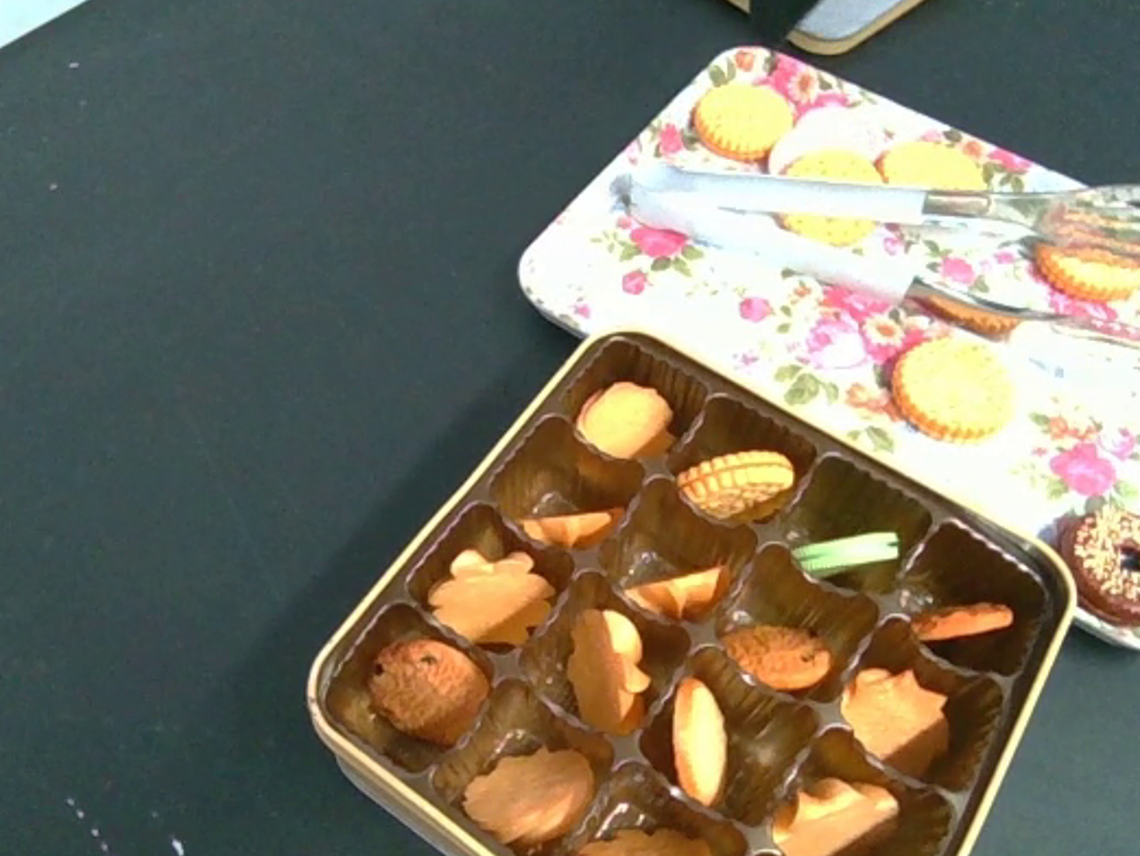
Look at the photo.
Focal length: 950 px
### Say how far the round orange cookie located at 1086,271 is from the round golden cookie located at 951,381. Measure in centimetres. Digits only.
9.8

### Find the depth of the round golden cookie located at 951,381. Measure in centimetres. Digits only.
38.5

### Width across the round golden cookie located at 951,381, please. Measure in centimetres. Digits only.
5.0

